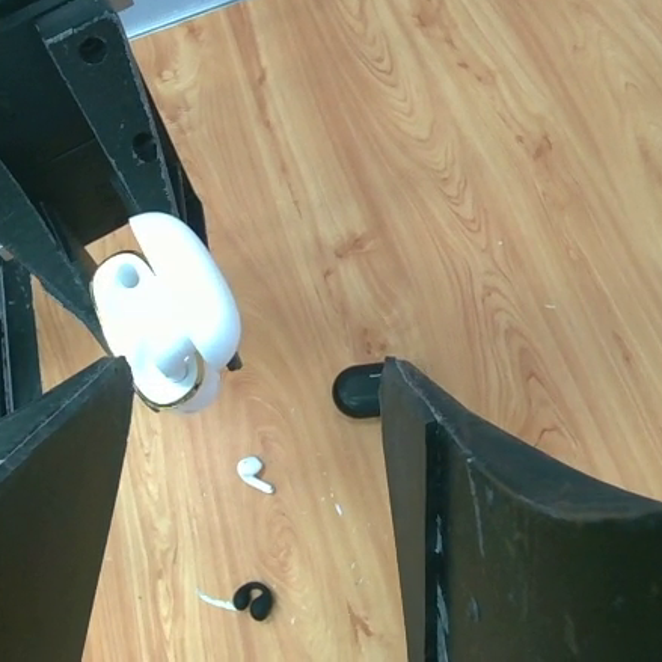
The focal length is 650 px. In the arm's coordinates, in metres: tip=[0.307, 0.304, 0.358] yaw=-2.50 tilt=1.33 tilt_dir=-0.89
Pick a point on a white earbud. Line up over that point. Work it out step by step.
White earbud: pixel (251, 465)
Going straight down, the gripper lands at: (342, 530)
Error right in the image ≈ -0.065 m
Error up in the image ≈ 0.046 m
Image right, in the arm's axes = (cos(yaw), sin(yaw)) = (cos(-2.50), sin(-2.50)) = (-0.801, -0.598)
Image up, in the arm's axes = (-sin(yaw), cos(yaw)) = (0.598, -0.801)
Move = error right · image right + error up · image up = -0.065 · (-0.801, -0.598) + 0.046 · (0.598, -0.801) = (0.080, 0.002) m
Goal = tip + move = (0.307, 0.304) + (0.080, 0.002) = (0.387, 0.306) m
Length of the move = √(0.080² + 0.002²) = 0.080 m
Already lined up (within 0.02 m)? 0.080 ≥ 0.02, so no
